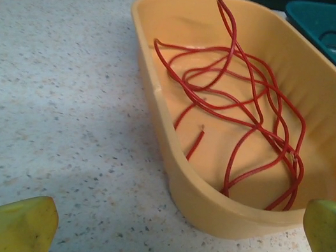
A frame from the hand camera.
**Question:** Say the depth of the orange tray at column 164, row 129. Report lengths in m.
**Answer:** 0.133 meters

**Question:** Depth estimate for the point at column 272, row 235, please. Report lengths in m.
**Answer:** 0.170 meters

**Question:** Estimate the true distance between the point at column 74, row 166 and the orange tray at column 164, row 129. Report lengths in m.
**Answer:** 0.088 meters

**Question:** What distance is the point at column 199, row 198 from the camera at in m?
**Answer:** 0.120 meters

